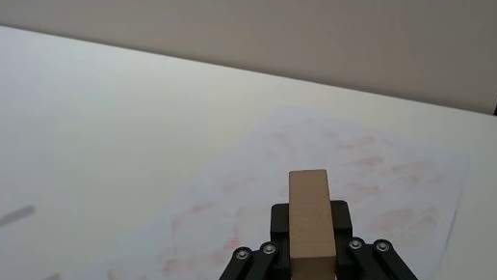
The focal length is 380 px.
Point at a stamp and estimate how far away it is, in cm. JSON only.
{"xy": [310, 220], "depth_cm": 15.8}
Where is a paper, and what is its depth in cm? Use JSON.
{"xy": [378, 164], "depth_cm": 35.1}
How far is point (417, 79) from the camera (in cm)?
44.4
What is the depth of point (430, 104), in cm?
44.5
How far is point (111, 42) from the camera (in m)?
0.578
